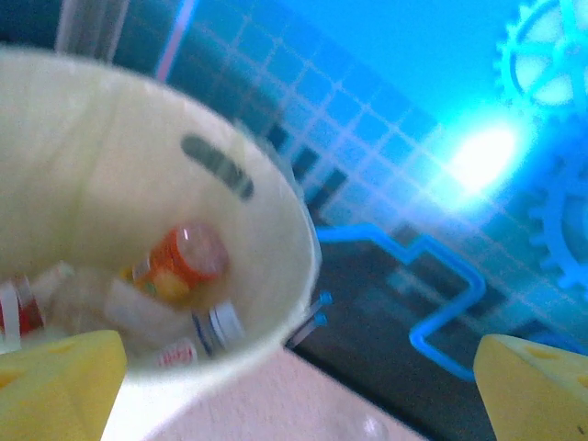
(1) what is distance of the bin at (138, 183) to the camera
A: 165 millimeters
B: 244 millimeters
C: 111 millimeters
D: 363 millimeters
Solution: D: 363 millimeters
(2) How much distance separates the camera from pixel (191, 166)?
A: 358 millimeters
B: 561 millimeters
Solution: A: 358 millimeters
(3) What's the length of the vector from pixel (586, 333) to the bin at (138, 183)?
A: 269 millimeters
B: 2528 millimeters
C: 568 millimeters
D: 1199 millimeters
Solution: C: 568 millimeters
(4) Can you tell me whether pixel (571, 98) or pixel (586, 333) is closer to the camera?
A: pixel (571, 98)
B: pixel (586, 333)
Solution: A: pixel (571, 98)
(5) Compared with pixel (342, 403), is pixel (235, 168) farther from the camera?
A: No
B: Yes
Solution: A: No
